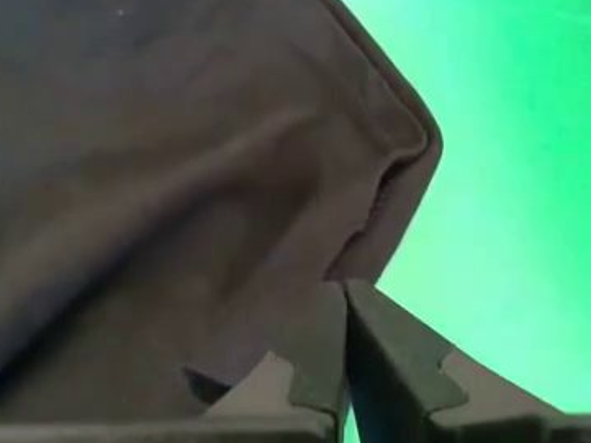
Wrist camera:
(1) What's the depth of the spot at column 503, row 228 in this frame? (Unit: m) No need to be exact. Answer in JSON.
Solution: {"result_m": 0.19}
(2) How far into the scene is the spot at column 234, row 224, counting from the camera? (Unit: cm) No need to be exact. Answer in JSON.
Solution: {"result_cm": 17}
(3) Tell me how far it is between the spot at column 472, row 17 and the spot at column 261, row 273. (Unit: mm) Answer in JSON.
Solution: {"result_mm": 128}
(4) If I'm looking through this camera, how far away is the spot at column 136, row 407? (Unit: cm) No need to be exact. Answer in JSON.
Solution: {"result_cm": 15}
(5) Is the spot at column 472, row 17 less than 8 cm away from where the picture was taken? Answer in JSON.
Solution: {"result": false}
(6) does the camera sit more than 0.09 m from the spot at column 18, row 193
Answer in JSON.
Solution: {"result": true}
